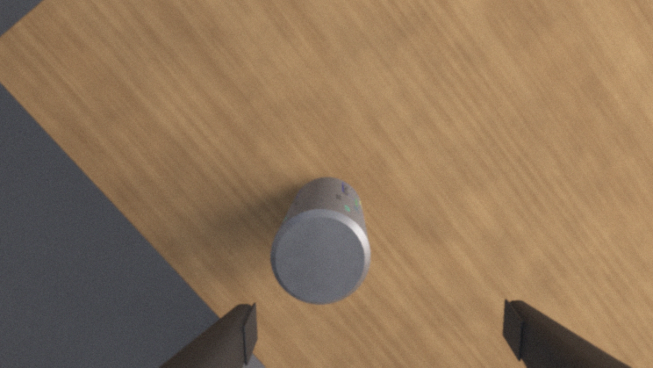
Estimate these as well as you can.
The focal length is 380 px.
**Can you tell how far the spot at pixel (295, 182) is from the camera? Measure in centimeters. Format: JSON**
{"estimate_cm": 36.5}

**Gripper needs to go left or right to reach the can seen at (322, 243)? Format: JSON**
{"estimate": "left"}

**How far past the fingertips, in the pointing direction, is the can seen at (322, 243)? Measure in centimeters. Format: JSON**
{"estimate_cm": 9.9}

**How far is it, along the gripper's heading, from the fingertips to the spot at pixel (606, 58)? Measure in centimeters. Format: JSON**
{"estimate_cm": 23.3}

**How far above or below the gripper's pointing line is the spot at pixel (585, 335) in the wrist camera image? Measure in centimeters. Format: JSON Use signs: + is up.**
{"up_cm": -16.3}

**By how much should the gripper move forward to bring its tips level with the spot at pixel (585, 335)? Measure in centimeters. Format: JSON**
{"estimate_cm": 22.3}

